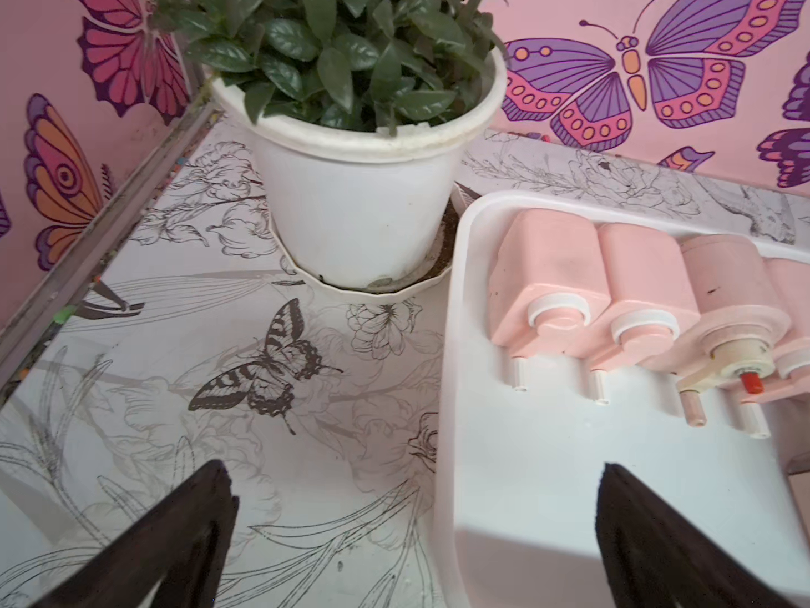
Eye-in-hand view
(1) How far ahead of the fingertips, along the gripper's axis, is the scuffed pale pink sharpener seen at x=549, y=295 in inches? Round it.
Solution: 5 inches
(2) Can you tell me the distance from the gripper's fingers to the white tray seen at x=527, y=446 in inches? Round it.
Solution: 7 inches
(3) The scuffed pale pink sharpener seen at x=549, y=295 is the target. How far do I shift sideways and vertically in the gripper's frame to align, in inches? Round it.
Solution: Right: 3 inches, then down: 1 inch
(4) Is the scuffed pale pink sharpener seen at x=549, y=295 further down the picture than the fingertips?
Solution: No
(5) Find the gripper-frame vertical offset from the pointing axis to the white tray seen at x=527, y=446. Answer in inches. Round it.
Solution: Down: 4 inches
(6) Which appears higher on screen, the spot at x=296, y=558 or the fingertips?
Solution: The fingertips
